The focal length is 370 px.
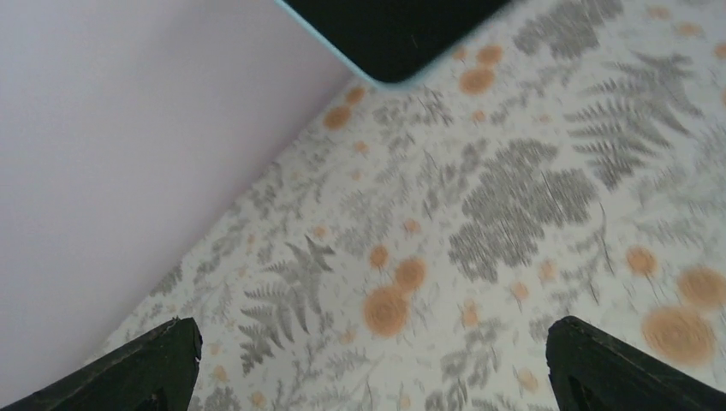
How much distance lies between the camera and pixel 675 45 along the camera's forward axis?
0.353 m

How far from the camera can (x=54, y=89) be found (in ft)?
1.056

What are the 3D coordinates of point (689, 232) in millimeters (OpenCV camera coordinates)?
(249, 21, 281)

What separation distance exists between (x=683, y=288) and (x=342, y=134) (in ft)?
1.201

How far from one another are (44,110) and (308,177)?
0.260 m

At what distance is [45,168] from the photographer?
34.8 cm

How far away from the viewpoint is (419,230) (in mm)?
372

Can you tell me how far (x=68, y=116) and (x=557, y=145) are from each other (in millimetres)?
459

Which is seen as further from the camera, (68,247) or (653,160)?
(68,247)

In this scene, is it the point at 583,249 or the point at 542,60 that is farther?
the point at 542,60

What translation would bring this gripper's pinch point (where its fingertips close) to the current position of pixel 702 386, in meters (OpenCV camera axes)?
(0.052, -0.006, -0.037)

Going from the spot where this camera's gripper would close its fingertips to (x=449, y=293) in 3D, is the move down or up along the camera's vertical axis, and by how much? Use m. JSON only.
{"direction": "down", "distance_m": 0.045}

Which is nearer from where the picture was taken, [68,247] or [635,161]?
[635,161]

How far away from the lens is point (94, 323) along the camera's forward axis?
467mm

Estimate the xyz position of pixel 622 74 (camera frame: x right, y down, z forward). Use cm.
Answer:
(25.5, -12.8, 36.1)

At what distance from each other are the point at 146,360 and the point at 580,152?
0.372 m

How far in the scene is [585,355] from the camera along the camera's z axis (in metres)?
0.077

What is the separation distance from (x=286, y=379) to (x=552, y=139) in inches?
13.70

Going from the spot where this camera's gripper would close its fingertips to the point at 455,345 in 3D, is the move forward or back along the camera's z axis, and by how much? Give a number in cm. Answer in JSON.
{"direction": "forward", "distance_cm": 21.6}

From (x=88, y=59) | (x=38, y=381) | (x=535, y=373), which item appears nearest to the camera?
(x=535, y=373)

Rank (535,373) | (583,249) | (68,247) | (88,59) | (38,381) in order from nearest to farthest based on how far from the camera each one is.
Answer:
1. (535,373)
2. (583,249)
3. (88,59)
4. (68,247)
5. (38,381)

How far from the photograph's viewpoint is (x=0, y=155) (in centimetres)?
32.2

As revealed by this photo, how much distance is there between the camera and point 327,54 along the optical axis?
0.481 meters

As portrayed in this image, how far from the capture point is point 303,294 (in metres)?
0.391

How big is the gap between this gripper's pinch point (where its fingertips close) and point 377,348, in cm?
25.8

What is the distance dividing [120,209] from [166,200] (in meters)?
0.049

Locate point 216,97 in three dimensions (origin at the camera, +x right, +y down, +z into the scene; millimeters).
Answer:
(-168, -121, 417)
